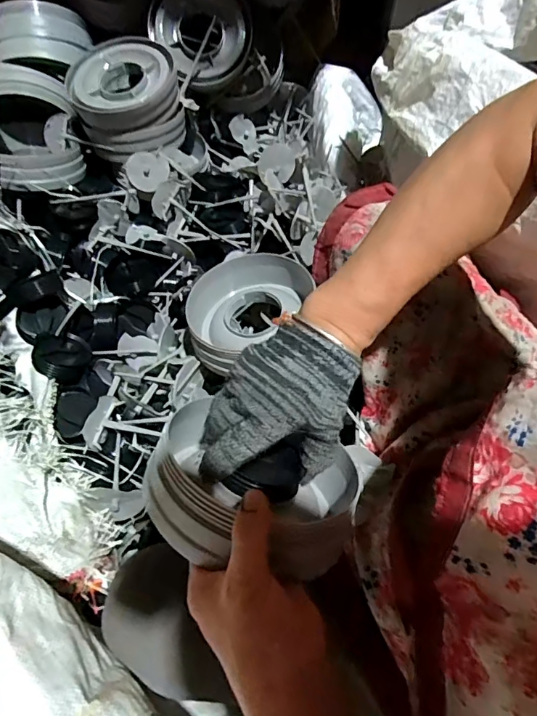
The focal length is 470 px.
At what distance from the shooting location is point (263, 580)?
0.26 meters

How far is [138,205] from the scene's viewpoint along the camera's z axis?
2.442 feet

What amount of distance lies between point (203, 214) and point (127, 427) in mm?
381

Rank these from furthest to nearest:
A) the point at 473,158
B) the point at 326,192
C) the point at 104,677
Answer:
1. the point at 326,192
2. the point at 104,677
3. the point at 473,158

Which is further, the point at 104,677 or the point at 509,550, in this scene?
the point at 104,677

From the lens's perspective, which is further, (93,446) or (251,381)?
(93,446)

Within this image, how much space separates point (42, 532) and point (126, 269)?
411 millimetres

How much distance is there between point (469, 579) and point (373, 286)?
7.46 inches

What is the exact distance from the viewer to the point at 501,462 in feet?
0.87

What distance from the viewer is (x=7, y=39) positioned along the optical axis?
0.73 meters

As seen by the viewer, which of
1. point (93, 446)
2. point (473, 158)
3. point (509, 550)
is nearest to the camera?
point (509, 550)

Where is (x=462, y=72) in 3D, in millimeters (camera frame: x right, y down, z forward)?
(207, -305, 500)

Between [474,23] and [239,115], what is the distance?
0.40 metres

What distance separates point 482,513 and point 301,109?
0.82m

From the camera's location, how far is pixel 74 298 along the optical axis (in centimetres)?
67.5

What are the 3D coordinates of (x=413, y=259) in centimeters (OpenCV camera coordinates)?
(10.1, -6.9, 32.6)

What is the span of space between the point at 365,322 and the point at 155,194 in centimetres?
53.6

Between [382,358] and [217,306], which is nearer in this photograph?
[382,358]

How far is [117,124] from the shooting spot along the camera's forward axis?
2.346ft

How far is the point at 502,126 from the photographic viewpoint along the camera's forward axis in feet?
0.98

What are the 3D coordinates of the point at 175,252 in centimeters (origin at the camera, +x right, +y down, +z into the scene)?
(-14.1, -16.1, 71.5)

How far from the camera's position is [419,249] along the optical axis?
32.4cm

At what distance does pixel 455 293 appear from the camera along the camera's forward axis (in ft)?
1.57
